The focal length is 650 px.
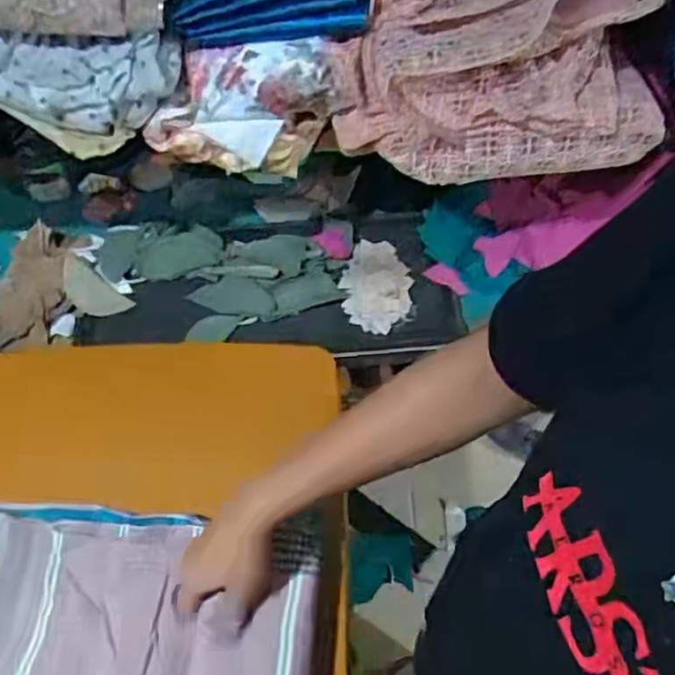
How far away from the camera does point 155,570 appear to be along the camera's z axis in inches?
23.51

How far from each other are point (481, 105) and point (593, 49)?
0.116 m

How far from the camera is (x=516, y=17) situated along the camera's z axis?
616mm

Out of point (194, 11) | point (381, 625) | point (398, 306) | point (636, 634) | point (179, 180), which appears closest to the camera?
point (636, 634)

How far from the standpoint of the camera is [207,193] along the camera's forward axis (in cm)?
104.7

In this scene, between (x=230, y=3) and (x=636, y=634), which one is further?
(x=230, y=3)

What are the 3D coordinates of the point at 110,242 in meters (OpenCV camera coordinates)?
(-0.334, -0.138, 0.977)

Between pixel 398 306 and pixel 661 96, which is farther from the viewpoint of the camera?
pixel 398 306

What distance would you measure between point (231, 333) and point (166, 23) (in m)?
0.396

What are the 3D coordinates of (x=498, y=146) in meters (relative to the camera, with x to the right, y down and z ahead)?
(0.162, -0.190, 0.659)

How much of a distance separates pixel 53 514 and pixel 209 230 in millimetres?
489

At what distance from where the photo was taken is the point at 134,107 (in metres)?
0.654

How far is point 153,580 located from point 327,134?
0.494 m

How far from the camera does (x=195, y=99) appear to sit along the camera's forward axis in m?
0.700

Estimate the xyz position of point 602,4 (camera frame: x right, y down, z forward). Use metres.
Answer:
(0.239, -0.298, 0.598)

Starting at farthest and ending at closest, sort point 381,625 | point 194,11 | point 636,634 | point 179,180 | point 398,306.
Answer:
point 381,625 → point 179,180 → point 398,306 → point 194,11 → point 636,634

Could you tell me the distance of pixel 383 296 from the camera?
89.4cm

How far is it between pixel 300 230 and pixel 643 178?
491 mm

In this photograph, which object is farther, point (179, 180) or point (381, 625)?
point (381, 625)

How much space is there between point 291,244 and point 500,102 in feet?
1.247

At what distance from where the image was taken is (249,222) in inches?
39.22

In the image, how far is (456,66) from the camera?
60.8 cm

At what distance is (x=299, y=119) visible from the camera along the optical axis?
27.61 inches
